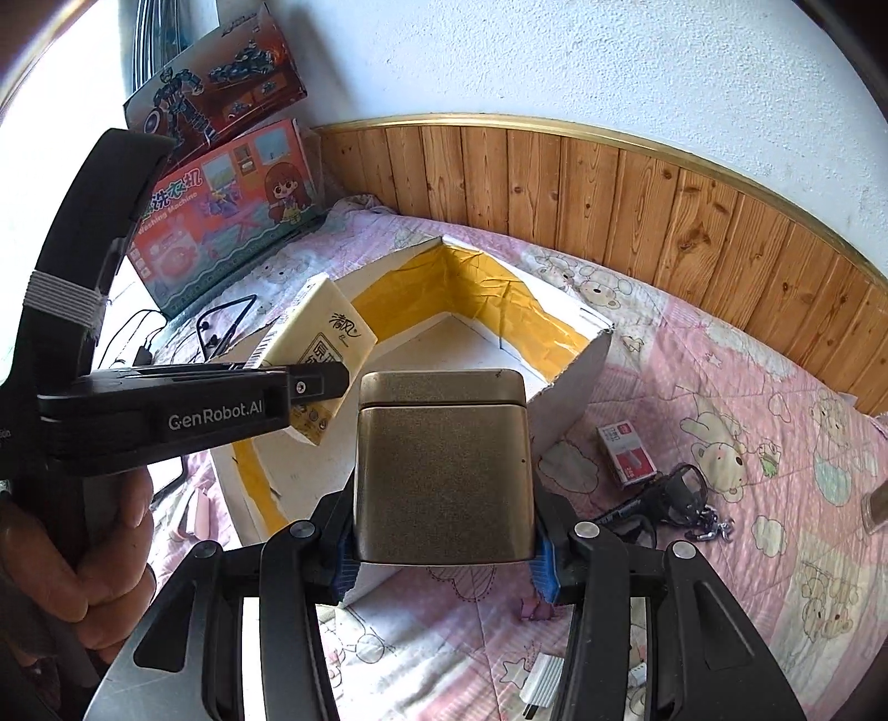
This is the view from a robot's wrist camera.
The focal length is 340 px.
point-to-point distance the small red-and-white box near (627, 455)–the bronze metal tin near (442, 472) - 26.4 centimetres
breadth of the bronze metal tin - 4.4 centimetres
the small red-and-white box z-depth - 27.6 centimetres
